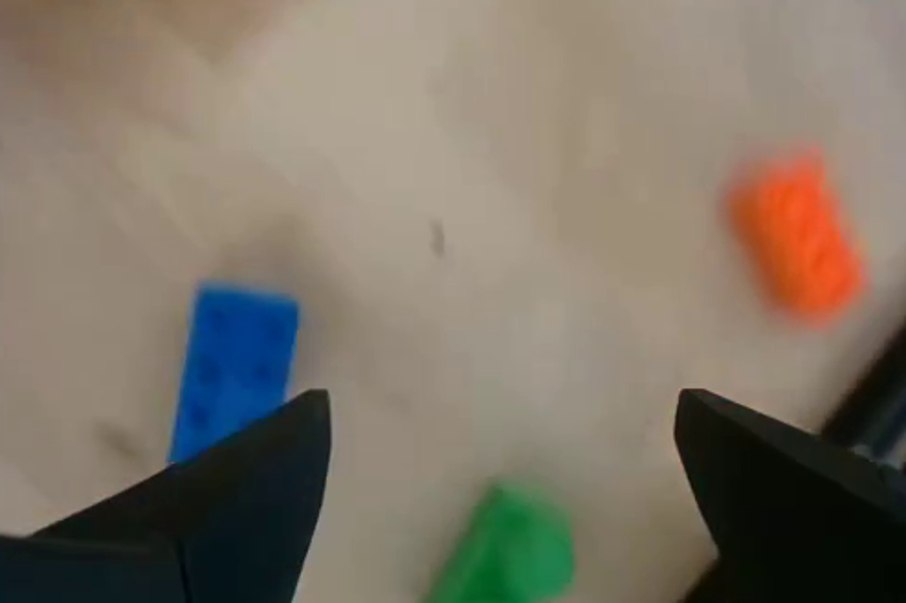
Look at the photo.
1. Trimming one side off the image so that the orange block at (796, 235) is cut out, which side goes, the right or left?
right
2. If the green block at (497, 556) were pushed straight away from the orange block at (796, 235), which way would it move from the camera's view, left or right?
left
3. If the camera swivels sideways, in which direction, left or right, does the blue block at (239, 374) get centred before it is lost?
left
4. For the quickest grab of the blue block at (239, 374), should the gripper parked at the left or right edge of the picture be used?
left
